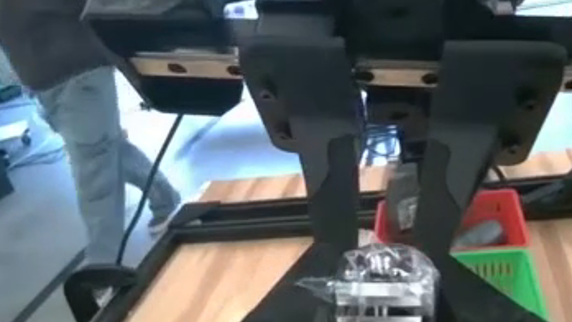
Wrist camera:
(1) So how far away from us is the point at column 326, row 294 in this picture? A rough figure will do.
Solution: 8 cm
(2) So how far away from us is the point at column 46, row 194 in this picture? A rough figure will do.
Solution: 344 cm
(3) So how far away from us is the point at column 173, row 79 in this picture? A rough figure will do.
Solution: 19 cm
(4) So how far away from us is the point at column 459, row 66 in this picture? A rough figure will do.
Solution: 13 cm
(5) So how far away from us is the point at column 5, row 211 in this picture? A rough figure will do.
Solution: 333 cm
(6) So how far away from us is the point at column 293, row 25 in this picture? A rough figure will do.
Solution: 15 cm
